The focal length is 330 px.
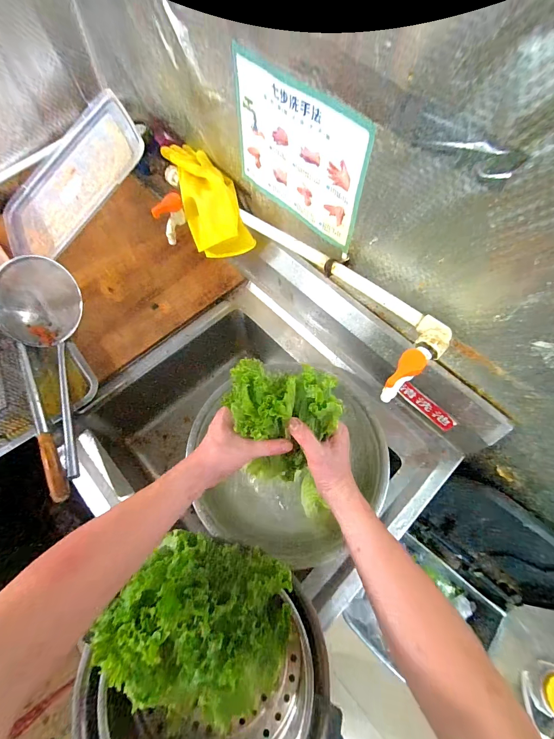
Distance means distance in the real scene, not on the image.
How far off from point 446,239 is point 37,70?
0.894m

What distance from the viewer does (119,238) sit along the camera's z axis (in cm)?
80.6

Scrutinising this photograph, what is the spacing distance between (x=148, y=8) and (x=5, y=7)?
1.046 ft

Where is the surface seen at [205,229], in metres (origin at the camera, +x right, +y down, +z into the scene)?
(-0.139, -0.273, 0.644)

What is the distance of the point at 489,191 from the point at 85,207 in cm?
73.4

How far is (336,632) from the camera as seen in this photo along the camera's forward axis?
1075 mm

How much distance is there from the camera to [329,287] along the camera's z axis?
644 millimetres

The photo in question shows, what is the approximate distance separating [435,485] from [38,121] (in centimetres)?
115.1

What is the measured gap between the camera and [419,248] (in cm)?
45.3

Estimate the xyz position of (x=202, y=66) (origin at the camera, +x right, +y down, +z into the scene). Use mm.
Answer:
(-117, -476, 518)

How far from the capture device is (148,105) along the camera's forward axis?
0.704 meters

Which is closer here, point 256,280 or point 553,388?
point 553,388

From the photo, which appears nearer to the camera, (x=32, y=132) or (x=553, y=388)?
(x=553, y=388)

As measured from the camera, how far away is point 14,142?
2.478 feet

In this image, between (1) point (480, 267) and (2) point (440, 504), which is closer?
(1) point (480, 267)

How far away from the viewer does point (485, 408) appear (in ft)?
1.779

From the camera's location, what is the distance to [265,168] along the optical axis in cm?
57.5

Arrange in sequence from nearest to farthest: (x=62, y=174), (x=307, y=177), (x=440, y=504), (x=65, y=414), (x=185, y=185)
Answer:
(x=307, y=177), (x=65, y=414), (x=185, y=185), (x=62, y=174), (x=440, y=504)

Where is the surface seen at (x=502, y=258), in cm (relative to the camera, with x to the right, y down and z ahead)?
(26.0, -12.7, 38.0)

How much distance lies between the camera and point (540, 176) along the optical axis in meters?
0.302

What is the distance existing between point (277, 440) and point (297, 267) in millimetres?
375

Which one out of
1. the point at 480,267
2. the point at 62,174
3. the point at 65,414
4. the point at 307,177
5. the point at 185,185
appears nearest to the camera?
the point at 480,267

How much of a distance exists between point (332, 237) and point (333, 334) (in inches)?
7.95
